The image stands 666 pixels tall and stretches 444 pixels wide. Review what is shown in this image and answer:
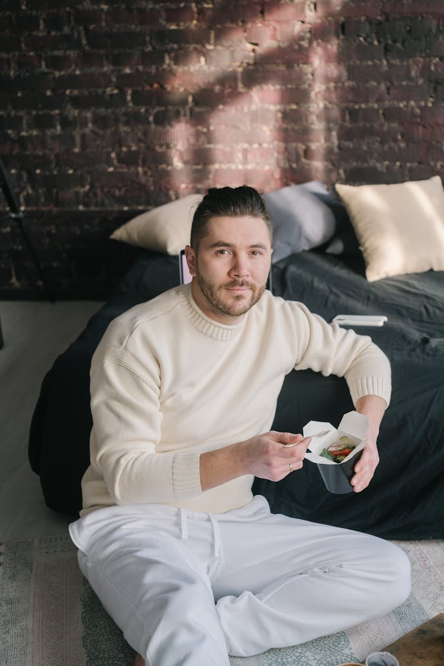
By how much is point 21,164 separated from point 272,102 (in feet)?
5.21

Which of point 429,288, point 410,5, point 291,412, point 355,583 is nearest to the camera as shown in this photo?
point 355,583

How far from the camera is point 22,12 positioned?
4.01 meters

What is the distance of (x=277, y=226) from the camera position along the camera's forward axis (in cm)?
353

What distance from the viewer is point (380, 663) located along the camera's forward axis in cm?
134

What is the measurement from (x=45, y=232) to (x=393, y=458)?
305 cm

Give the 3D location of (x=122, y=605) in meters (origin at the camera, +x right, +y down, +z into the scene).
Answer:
(-0.21, 0.58, 1.47)

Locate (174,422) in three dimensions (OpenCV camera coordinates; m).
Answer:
(-0.11, 0.21, 1.65)

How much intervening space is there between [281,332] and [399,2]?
9.14 feet

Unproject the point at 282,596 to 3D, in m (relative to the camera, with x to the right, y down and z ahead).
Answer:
(0.14, 0.61, 1.61)

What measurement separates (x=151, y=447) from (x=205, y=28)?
312cm

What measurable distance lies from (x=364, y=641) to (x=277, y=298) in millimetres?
895

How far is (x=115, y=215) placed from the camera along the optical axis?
430 centimetres

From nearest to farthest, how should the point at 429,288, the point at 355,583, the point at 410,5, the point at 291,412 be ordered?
the point at 355,583
the point at 291,412
the point at 429,288
the point at 410,5

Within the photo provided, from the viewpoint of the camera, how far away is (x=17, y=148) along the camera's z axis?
14.0 feet

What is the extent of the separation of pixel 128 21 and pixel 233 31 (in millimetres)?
611

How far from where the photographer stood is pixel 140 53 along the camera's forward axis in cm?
402

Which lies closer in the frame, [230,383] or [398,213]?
[230,383]

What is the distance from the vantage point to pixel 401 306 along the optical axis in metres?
2.71

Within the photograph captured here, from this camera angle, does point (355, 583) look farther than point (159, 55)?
No

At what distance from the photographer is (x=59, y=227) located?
4387 mm

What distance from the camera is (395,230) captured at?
127 inches

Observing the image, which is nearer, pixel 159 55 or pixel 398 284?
pixel 398 284
